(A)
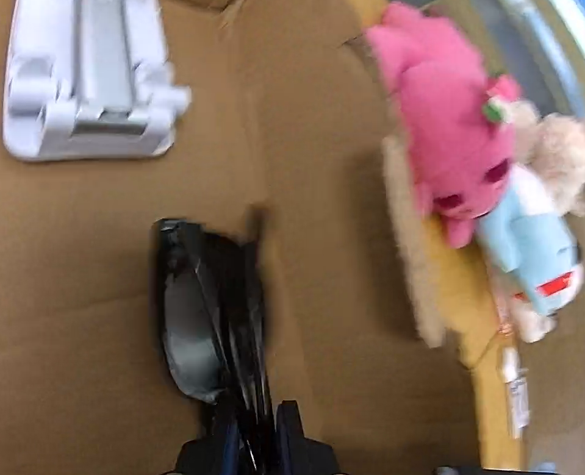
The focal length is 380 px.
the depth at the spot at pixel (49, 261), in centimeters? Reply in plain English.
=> I'd say 10.9 cm.
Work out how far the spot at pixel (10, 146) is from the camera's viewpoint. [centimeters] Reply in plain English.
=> 10.2 cm from the camera.
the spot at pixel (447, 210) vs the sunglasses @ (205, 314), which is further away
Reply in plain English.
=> I'd go with the spot at pixel (447, 210).
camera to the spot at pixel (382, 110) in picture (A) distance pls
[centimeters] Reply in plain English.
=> Depth: 14.9 cm.
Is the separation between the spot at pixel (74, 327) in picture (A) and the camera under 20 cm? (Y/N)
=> Y
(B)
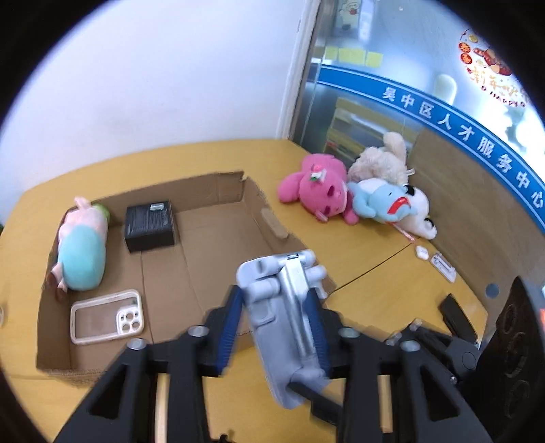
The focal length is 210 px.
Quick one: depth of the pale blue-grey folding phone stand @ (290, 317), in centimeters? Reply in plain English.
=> Around 11.6 cm.
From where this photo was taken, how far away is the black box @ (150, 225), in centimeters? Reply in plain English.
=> Close to 34.0 cm.
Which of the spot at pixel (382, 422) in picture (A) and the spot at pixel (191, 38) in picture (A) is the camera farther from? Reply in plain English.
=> The farther one is the spot at pixel (191, 38) in picture (A).
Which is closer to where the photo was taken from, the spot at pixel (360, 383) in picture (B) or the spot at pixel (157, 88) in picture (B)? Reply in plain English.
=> The spot at pixel (360, 383) in picture (B).
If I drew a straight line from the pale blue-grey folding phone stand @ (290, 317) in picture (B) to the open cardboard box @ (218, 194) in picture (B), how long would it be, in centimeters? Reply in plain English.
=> Around 41.4 cm.
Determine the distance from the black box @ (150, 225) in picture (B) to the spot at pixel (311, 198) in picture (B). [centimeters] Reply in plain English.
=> Roughly 36.2 cm.
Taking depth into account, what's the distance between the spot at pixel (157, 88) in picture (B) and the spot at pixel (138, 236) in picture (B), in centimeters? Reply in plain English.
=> It's about 61.7 cm.
